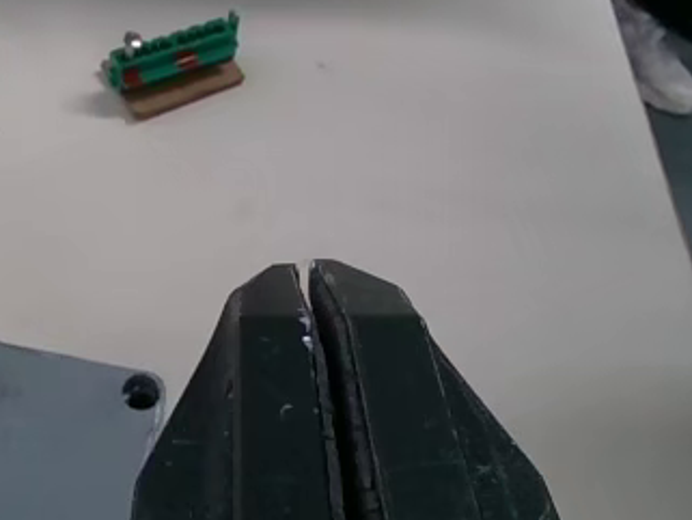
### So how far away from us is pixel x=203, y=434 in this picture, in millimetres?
About 68 millimetres.

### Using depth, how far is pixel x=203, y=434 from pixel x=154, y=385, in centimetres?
About 10.3 centimetres.

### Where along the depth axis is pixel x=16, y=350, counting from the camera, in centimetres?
About 16.6 centimetres.

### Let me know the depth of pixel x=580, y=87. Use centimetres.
About 34.6 centimetres.

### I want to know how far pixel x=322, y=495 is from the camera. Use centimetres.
About 6.3 centimetres.

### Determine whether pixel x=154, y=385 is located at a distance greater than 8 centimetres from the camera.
Yes.

